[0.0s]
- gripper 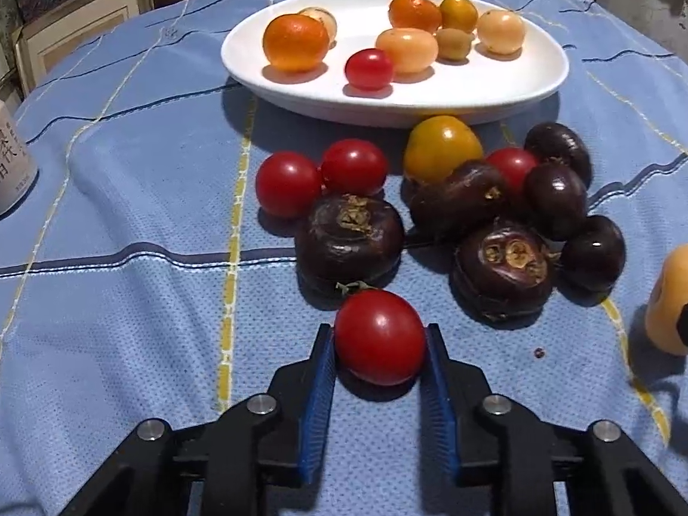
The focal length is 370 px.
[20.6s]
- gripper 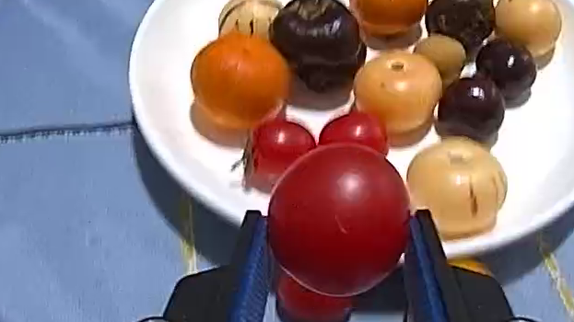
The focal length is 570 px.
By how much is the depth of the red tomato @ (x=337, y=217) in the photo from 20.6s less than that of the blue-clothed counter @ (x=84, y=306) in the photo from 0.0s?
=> 30 millimeters
